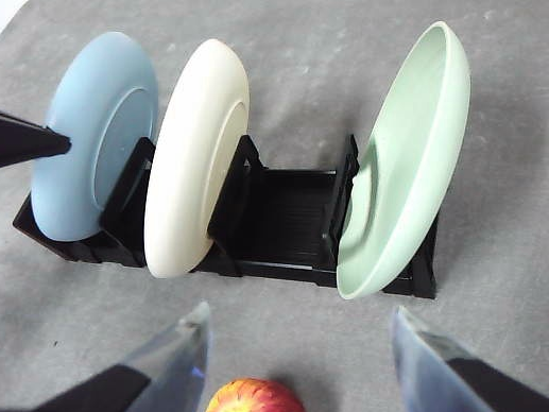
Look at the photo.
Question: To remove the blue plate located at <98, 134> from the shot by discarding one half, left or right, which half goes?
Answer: left

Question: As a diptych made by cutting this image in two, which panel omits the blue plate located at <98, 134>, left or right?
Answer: right

